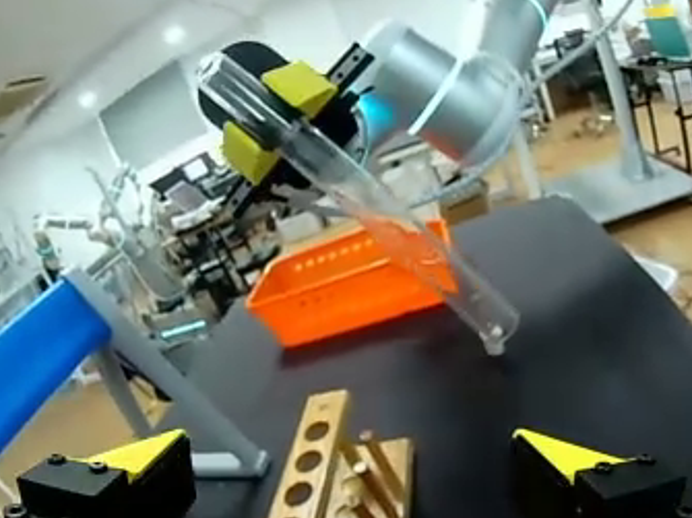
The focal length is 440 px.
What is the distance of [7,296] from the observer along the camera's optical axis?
11.680 ft

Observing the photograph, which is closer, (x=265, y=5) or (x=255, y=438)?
(x=255, y=438)

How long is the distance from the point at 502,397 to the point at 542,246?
11.60 inches

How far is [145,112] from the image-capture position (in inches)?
214.35

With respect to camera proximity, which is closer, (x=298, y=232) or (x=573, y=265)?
(x=573, y=265)

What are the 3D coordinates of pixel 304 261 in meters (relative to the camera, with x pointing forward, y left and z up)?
(0.715, 0.067, -0.003)

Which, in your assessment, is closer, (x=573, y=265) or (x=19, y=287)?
(x=573, y=265)

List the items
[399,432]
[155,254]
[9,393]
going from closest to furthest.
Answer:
[9,393] < [399,432] < [155,254]

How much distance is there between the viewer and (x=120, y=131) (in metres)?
5.59

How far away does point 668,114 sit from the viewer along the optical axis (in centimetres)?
313.0

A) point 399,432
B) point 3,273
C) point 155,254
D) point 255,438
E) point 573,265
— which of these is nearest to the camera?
point 399,432

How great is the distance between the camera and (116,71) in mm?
4152

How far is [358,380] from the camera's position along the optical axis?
1.632ft

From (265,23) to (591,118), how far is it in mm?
3822

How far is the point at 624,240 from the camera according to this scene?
1.81m

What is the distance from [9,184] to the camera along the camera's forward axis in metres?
4.01

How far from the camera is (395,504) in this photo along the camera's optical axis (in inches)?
11.94

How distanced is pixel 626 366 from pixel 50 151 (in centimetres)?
622.7

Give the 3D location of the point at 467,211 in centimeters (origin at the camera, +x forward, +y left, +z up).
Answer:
(243.5, -69.5, 27.4)

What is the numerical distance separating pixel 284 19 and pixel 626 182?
13.896 ft

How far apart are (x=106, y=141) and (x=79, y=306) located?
665.6 cm

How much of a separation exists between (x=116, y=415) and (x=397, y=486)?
2.68 metres

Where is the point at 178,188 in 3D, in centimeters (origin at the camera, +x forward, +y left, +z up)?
(266.0, 107.4, 45.8)
